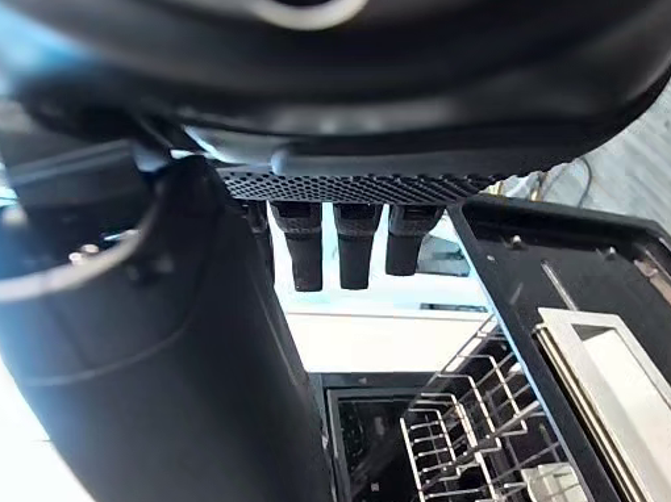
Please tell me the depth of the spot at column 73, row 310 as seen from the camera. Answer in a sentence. The camera is separated from the spot at column 73, row 310 by 1.8 in.
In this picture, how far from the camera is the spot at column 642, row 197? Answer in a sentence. The distance between the lens and the spot at column 642, row 197 is 32.9 in.
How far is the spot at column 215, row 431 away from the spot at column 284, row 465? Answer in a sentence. Between the spot at column 215, row 431 and the spot at column 284, row 465, the distance is 0.7 in.
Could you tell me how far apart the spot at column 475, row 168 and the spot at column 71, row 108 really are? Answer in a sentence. A straight line from the spot at column 475, row 168 to the spot at column 71, row 108 would be 2.4 in long.
